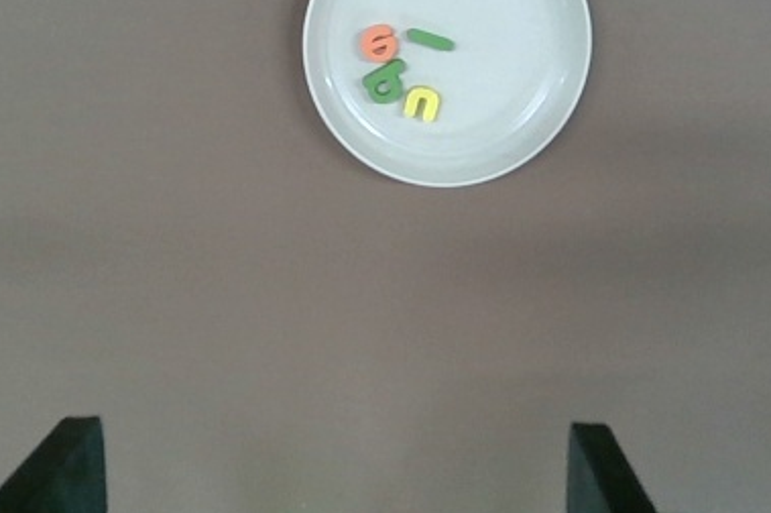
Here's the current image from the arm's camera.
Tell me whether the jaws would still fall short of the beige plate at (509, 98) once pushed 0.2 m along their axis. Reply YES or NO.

YES.

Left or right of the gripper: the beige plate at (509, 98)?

For the beige plate at (509, 98), it's right.

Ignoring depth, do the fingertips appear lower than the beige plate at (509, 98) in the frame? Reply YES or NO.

YES.

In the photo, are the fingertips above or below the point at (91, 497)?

The fingertips appear above the point at (91, 497) in the photo.

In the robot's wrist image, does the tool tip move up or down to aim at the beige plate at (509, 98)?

The answer is up.

